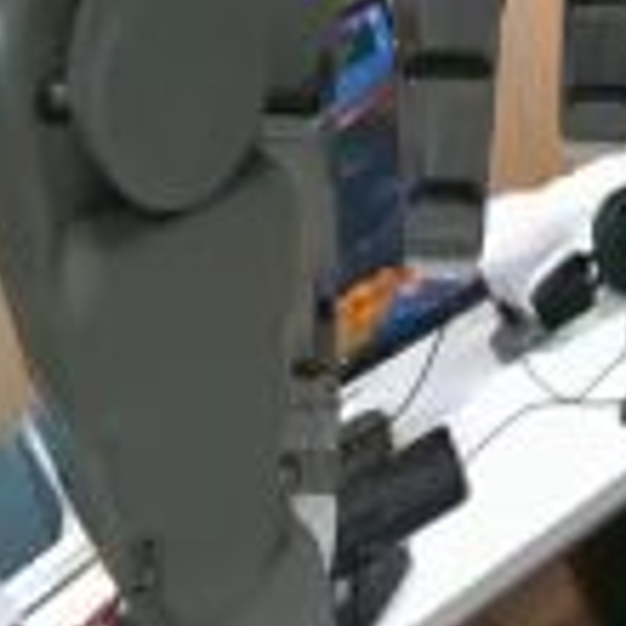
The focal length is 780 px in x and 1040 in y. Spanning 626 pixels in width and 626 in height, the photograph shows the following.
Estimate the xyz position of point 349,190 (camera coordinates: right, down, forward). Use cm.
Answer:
(4.9, -11.7, 100.5)

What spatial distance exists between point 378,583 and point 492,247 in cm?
49.4

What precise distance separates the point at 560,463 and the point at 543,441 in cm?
5.9

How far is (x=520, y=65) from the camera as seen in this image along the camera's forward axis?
2788mm

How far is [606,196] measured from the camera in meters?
1.037

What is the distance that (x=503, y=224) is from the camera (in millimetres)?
1070

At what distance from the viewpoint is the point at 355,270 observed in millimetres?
1004

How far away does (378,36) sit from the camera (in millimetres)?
999

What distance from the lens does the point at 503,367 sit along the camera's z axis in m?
1.021

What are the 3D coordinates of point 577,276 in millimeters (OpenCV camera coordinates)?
(357, -38, 1023)

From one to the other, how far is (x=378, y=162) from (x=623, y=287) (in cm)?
34.3

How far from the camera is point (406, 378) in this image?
3.845 ft

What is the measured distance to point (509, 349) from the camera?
3.467 ft

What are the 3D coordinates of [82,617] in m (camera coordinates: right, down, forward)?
(-0.315, 0.317, 1.102)

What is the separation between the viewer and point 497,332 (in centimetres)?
114.7
